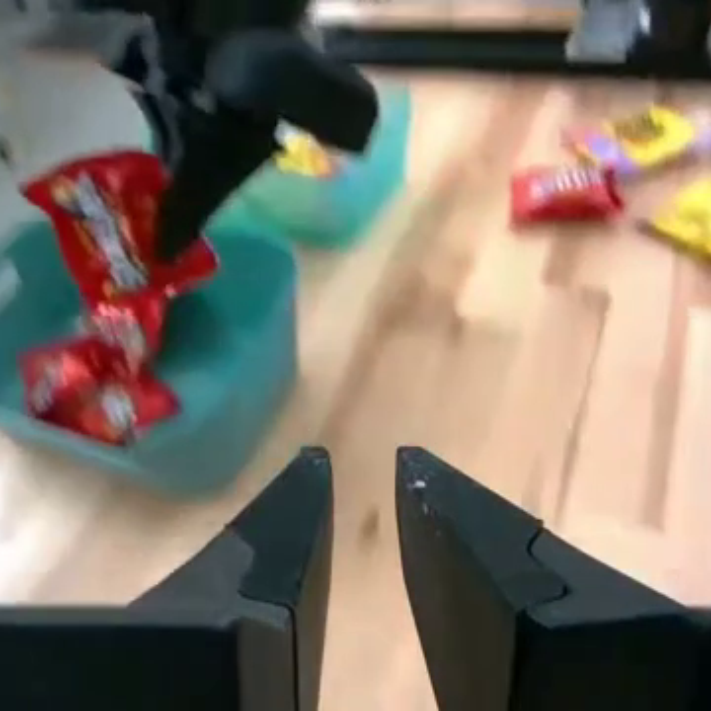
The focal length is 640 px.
Input: Which way, left or right, would I slide the gripper in a photo edit to move it toward the red packet at 565,194? Format: JSON
Output: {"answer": "right"}
Input: A stop to keep the red packet at 565,194 from being dragged toward the gripper should go on which side of the red packet at 565,194, right or left, in the camera's view? Format: JSON
Output: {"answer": "left"}
